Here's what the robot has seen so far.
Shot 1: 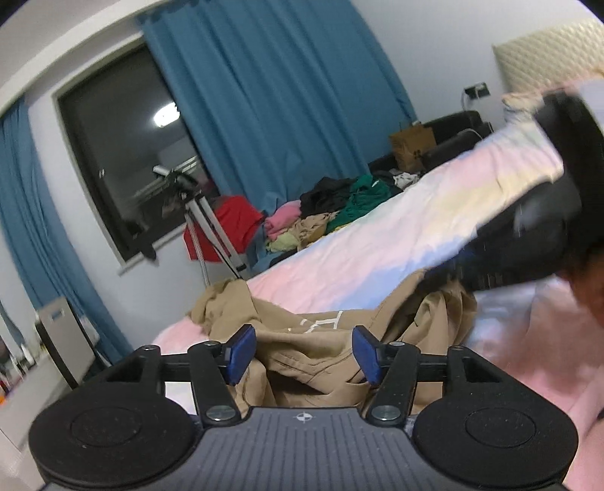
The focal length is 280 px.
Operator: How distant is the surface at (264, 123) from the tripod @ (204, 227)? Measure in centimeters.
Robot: 89.3 cm
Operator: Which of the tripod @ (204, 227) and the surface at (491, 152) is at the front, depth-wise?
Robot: the surface at (491, 152)
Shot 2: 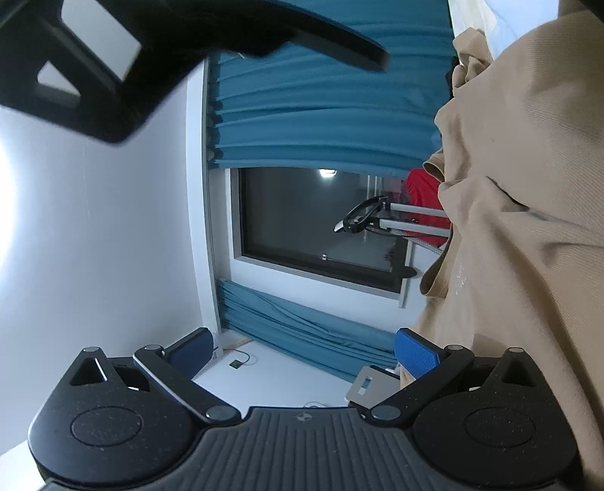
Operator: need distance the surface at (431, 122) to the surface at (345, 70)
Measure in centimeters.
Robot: 61.7 cm
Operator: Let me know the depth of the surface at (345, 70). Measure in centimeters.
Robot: 140.9 cm
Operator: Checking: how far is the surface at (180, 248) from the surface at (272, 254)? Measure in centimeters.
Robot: 79.5 cm
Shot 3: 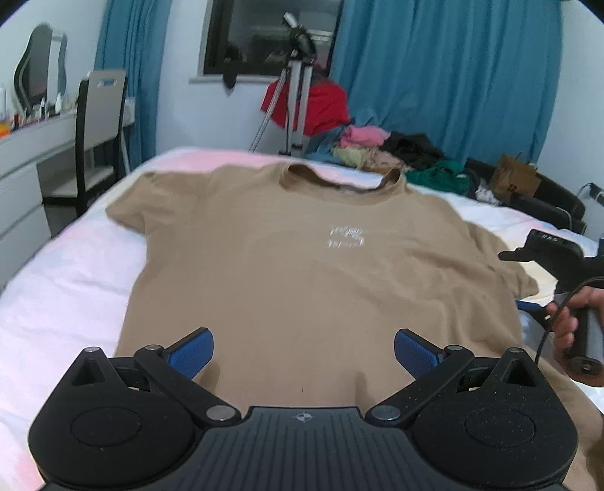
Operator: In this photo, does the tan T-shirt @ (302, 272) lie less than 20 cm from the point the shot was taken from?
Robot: no
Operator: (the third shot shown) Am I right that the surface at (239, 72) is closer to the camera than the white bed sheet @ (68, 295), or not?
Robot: no
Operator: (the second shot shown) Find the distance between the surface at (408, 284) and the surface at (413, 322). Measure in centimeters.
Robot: 27.2 cm
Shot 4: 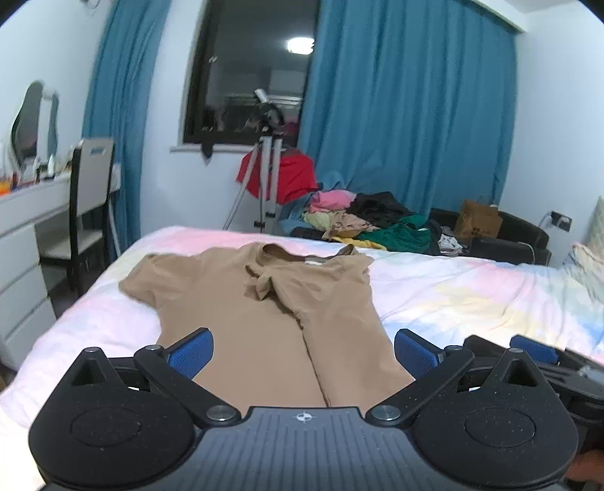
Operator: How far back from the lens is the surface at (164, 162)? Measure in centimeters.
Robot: 162.6 cm
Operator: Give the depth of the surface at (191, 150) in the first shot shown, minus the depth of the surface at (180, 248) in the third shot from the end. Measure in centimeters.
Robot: -57.6 cm
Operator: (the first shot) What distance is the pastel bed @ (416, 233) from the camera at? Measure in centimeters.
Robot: 53.4 cm
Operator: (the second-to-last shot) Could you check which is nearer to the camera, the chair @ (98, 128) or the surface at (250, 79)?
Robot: the chair @ (98, 128)
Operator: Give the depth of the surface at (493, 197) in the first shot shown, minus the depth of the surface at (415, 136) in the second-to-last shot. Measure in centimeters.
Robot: -94.8 cm
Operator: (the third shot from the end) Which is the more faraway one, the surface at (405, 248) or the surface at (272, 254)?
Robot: the surface at (272, 254)
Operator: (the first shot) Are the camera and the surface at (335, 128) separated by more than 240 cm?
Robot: no
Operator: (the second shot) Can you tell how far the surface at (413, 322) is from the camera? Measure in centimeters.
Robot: 178.2 cm
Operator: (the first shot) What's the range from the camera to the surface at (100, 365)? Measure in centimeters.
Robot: 111.8 cm
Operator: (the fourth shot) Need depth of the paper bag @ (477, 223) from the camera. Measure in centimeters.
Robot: 159.2 cm
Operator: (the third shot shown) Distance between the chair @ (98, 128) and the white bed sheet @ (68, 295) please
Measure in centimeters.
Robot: 116.3 cm
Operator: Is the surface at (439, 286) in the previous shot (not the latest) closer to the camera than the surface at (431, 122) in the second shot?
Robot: yes
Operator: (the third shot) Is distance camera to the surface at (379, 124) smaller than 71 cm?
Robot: no
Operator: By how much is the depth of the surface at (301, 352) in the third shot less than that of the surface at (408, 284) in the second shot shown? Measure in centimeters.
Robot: 153.0 cm
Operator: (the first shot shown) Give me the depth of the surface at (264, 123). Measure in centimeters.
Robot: 160.9 cm
